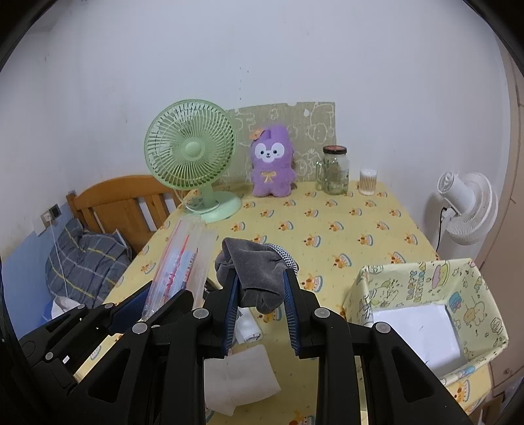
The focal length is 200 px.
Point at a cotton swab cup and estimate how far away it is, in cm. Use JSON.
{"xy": [367, 181], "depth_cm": 54.0}
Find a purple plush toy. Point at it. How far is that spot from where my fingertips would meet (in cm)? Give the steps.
Where the fingertips would meet: at (262, 279), depth ~ 12.9 cm
Purple plush toy: at (271, 166), depth ~ 57.6 cm
Ahead = object depth - fingertip depth = 57.6 - 12.9 = 44.7 cm
Right of the fingertips ~ 3.2 cm
Down from the fingertips ~ -20.5 cm
Distance = sqrt(ahead**2 + right**2 + down**2) = sqrt(44.7**2 + 3.2**2 + (-20.5)**2) = 49.3 cm
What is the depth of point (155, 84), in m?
0.536
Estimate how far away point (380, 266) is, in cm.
19.9
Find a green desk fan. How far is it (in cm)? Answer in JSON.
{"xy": [193, 157], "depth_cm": 40.2}
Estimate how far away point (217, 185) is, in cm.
74.4
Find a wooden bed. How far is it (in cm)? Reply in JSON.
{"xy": [124, 199], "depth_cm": 79.9}
